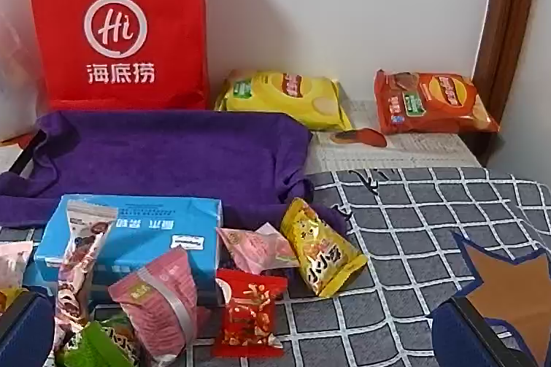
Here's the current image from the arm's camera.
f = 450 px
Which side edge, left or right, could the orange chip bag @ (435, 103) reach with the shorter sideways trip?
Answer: Right
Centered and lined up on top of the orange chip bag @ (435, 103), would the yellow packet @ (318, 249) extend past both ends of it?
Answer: No
